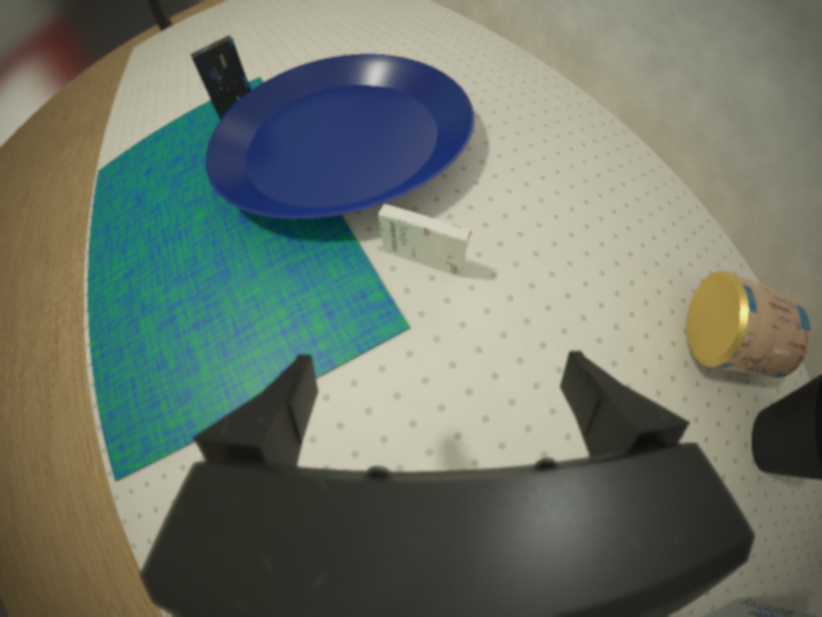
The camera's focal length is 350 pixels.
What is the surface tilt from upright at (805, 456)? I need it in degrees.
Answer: 9 deg
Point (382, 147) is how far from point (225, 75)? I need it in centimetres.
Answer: 20.8 cm
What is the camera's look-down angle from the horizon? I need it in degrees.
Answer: 67 deg
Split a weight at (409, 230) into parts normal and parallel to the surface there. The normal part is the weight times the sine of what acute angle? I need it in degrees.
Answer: 1 deg
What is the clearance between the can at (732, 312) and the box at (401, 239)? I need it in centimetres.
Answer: 19.6 cm
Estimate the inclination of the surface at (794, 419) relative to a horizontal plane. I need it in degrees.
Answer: 80 deg
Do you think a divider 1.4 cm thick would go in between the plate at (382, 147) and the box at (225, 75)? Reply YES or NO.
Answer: NO
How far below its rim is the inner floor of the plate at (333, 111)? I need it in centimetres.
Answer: 2.7 cm
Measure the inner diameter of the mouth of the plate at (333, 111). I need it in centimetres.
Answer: 25.4 cm
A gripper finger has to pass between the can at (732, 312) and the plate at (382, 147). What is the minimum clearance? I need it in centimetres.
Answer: 22.4 cm
